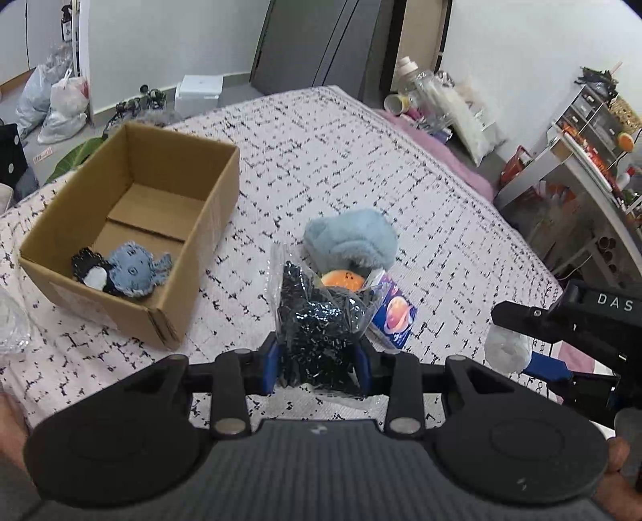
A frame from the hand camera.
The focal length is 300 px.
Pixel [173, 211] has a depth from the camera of 319 mm.
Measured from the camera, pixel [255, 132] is 445 mm away.
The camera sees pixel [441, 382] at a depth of 91 mm.
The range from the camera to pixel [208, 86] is 1063 mm.
